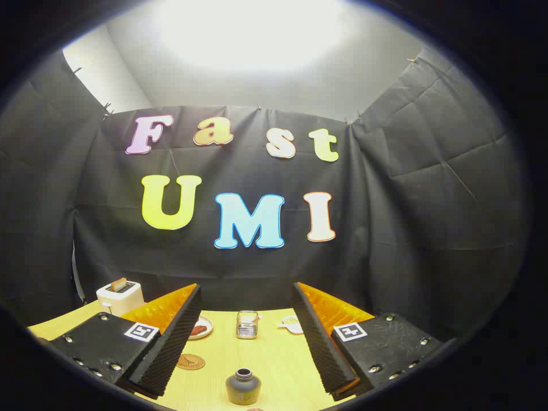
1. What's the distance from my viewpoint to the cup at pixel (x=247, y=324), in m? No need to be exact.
0.49m, roughly.
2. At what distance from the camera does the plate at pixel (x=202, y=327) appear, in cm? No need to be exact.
48cm from the camera.
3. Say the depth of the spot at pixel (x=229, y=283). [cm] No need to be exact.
Maybe 76cm.
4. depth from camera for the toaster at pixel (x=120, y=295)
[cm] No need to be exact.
I'd estimate 38cm.
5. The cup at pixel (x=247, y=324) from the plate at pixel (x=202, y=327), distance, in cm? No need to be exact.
Straight line: 16cm.
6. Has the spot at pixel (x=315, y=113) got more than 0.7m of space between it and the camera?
Yes
